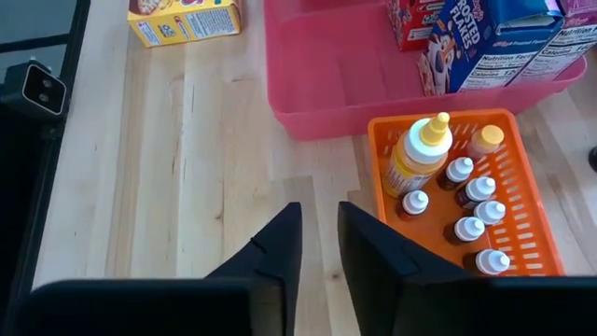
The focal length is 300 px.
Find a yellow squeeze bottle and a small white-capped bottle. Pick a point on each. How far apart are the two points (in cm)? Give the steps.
Yellow squeeze bottle: pixel (422, 147), depth ≈ 19.0 cm
Small white-capped bottle: pixel (490, 210), depth ≈ 22.3 cm
Offset in the image plane ≈ 7.8 cm
Depth offset = 22.3 − 19.0 = 3.3 cm
Total distance = √(offset in the image plane² + depth offset²) = √(7.8² + 3.3²) = 8.5 cm
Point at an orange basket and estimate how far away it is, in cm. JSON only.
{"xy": [519, 236], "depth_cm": 22.3}
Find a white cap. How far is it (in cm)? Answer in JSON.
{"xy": [492, 260], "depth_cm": 21.4}
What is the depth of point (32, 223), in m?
0.305
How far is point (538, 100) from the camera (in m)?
0.268
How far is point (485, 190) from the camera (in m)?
0.228
